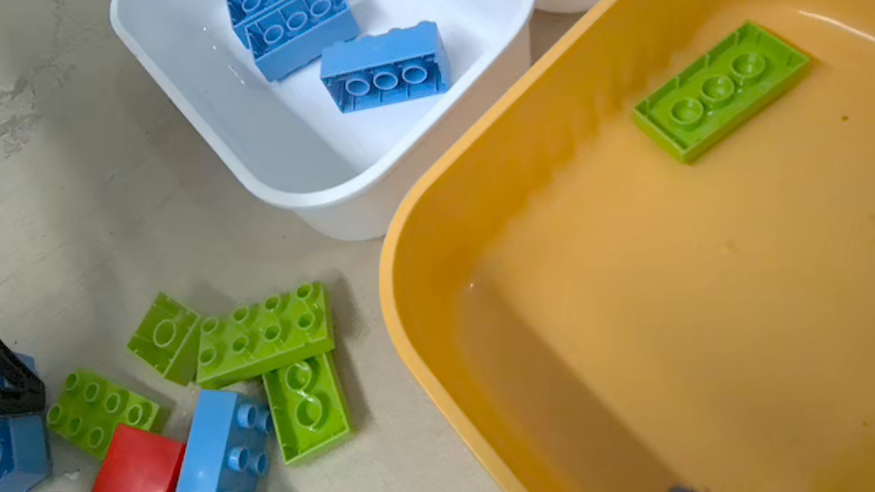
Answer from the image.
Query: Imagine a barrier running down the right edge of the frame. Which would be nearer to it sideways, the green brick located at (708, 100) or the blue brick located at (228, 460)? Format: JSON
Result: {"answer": "the green brick"}
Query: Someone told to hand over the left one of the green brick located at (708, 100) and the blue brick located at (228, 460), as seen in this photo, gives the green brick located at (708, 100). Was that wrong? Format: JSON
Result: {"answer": "yes"}
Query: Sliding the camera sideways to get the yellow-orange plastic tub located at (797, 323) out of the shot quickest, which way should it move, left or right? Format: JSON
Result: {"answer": "left"}
